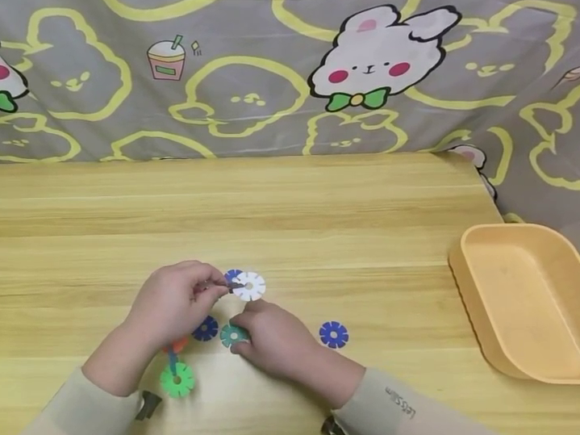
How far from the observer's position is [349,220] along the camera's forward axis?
707 mm

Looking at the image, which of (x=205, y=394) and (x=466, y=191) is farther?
(x=466, y=191)

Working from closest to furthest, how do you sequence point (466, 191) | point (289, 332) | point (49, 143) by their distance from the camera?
point (289, 332) → point (49, 143) → point (466, 191)

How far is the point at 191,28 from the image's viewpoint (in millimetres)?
487

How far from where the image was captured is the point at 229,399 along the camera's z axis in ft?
1.684

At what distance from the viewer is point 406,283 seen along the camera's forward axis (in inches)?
25.43

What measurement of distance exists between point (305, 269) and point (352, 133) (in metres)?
0.304

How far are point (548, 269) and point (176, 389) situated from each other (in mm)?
602

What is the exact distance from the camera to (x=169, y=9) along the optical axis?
0.453 metres

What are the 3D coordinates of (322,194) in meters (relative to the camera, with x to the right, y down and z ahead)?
(0.059, -0.048, 0.733)

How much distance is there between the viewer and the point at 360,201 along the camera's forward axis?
2.408 feet

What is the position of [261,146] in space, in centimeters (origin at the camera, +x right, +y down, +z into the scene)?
(-5.7, -15.4, 72.9)

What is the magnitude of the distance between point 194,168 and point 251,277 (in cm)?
33.4

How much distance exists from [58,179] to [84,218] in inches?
4.72

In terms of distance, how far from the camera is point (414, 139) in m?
0.767

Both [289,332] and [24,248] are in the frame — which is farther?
[24,248]

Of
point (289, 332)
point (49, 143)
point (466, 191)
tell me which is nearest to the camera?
point (289, 332)

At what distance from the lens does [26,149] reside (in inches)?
24.77

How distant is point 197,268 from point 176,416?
246mm

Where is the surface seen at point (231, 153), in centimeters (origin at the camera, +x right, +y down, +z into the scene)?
(-11.5, -14.0, 73.4)

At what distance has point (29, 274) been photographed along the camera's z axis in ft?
1.797

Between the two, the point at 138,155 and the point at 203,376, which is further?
the point at 138,155

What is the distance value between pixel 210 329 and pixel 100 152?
0.421 meters
